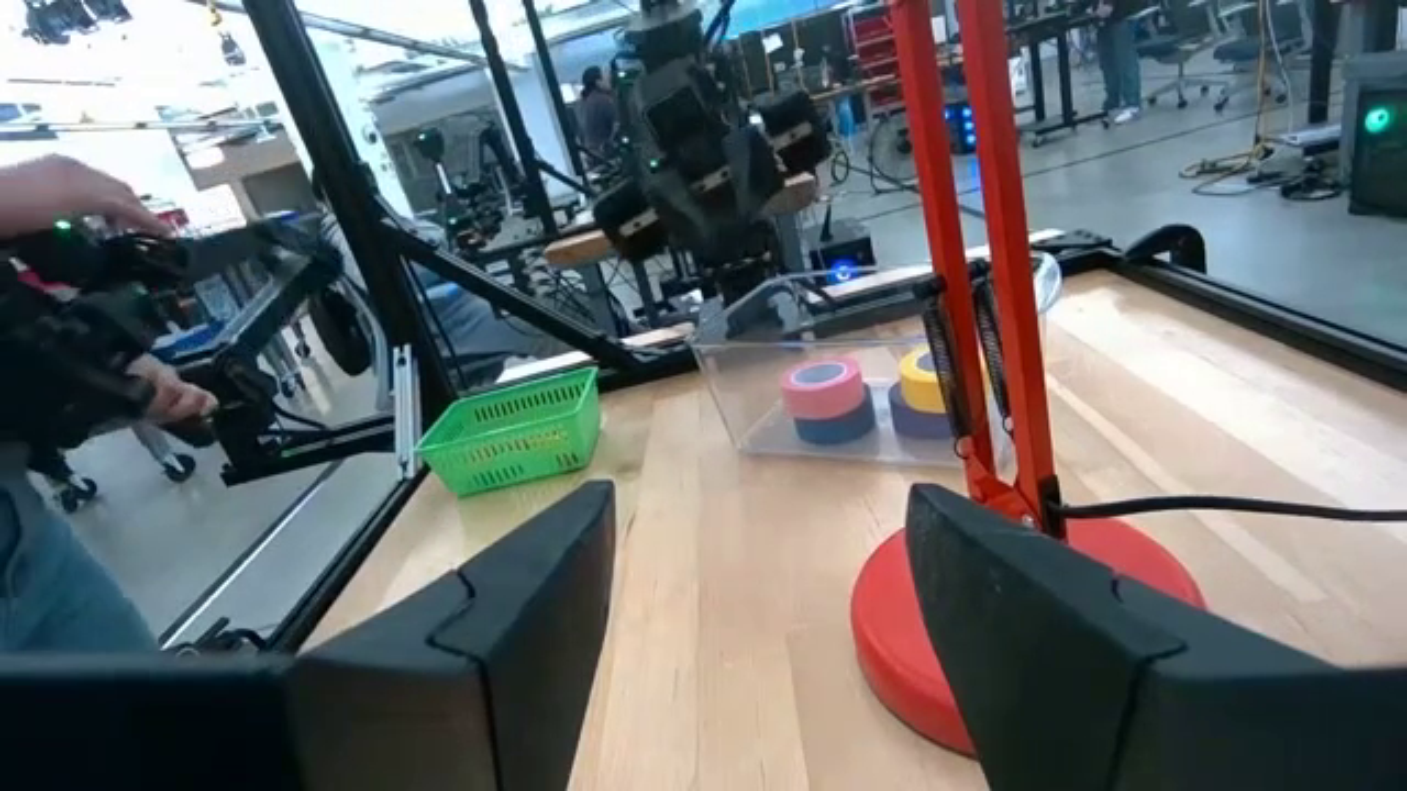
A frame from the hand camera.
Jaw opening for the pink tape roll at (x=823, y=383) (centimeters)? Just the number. 4.1
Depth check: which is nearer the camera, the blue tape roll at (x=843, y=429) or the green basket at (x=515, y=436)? blue tape roll
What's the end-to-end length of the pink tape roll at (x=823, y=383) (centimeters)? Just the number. 5.8
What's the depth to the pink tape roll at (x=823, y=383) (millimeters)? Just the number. 477
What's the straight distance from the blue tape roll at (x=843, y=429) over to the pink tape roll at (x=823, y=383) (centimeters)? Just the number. 4.0
